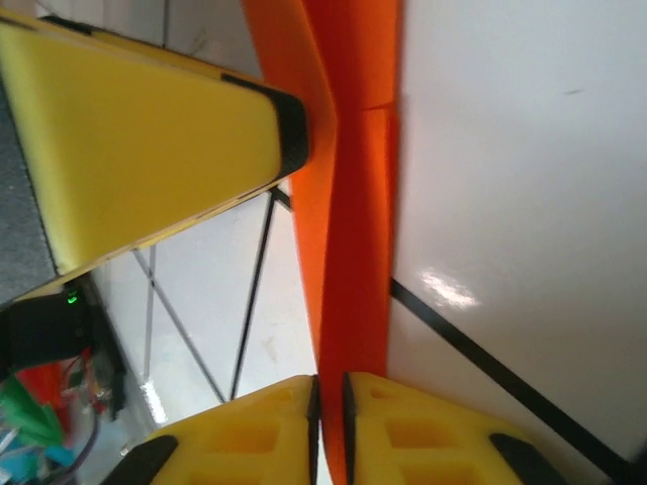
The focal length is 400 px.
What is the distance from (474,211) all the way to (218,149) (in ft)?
0.15

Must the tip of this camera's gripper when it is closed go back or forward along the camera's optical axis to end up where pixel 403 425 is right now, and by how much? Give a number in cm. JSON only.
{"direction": "back", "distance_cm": 2.2}

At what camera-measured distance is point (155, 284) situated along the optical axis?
8.92 inches

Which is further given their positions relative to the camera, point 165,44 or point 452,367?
point 165,44

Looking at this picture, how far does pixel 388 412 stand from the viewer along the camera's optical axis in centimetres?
7.1

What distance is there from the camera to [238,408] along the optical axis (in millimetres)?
73

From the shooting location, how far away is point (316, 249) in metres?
0.09

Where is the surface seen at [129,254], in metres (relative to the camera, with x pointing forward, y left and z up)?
(0.261, 0.127, -0.005)

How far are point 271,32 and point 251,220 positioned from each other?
5.6cm

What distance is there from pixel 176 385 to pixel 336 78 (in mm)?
193

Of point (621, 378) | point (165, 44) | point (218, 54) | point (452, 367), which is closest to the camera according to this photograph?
point (621, 378)

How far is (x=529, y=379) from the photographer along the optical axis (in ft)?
0.22

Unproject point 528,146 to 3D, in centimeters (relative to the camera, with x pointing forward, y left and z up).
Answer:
(6.3, -3.2, 1.6)

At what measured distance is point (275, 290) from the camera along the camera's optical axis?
0.413 feet

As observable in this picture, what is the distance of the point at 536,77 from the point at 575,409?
5.2cm

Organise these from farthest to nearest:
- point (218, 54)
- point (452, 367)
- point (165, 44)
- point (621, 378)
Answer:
point (165, 44) → point (218, 54) → point (452, 367) → point (621, 378)

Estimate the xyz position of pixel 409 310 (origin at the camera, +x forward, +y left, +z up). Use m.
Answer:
(0.085, -0.018, -0.014)

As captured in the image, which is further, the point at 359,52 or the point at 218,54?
the point at 218,54

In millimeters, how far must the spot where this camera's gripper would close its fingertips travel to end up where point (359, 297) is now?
24

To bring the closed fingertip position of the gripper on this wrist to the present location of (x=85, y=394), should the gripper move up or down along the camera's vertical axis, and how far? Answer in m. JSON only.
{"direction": "down", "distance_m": 0.105}

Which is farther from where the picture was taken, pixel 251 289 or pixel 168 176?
pixel 251 289

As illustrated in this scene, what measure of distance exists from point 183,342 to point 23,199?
156mm

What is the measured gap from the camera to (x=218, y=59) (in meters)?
0.14

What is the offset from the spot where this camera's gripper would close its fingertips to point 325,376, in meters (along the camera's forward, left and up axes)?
(0.000, 0.002, 0.004)

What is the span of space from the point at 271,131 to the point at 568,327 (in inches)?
2.30

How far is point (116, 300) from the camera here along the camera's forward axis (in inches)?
12.17

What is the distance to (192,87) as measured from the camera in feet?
0.20
